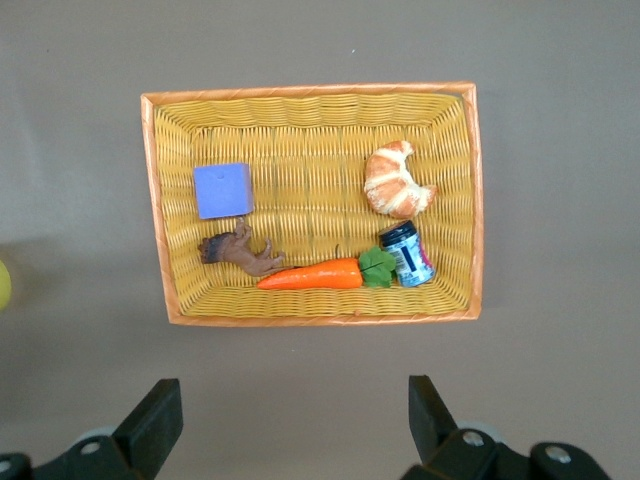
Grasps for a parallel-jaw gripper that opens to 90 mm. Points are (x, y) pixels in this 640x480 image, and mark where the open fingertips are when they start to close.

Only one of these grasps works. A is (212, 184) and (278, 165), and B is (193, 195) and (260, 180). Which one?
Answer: B

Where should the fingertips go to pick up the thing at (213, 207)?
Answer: [[209, 220], [246, 161]]

